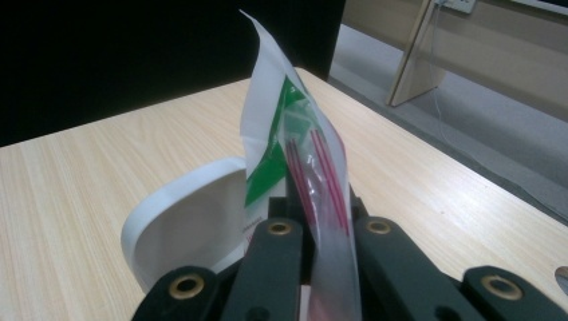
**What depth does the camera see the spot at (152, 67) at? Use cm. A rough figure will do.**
approx. 61 centimetres

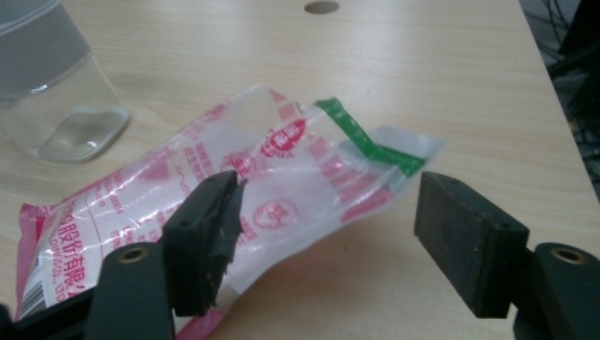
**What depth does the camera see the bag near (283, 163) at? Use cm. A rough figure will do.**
approx. 16 centimetres

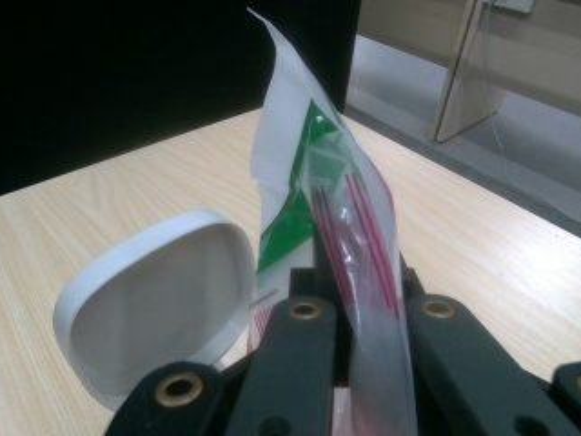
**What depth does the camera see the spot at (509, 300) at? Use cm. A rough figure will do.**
approx. 34 centimetres

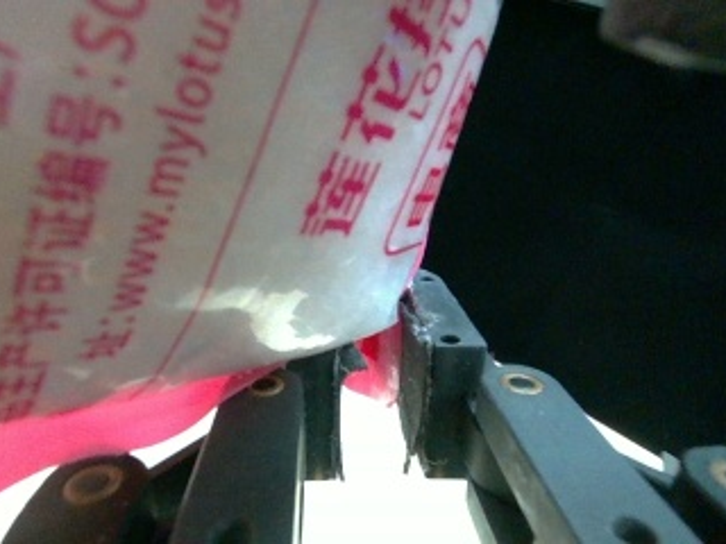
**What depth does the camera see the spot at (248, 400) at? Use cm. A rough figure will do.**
approx. 7 centimetres

